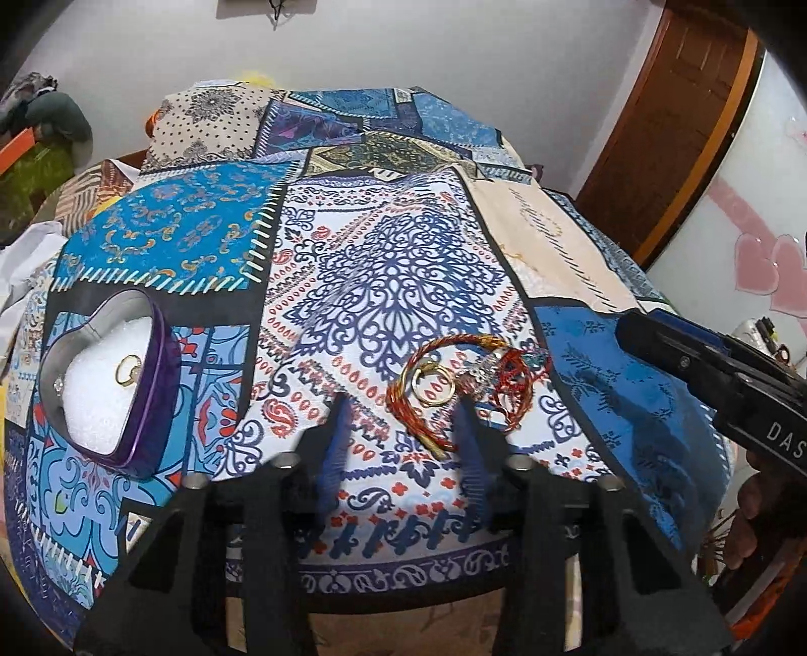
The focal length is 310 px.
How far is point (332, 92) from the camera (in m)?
0.61
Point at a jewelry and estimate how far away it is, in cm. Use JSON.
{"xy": [429, 367], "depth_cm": 13.6}
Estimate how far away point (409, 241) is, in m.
0.18
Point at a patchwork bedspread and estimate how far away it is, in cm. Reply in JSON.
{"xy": [334, 231], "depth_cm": 23.8}
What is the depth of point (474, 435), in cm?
9.3
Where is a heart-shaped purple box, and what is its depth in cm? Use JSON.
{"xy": [147, 408], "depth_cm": 10.1}
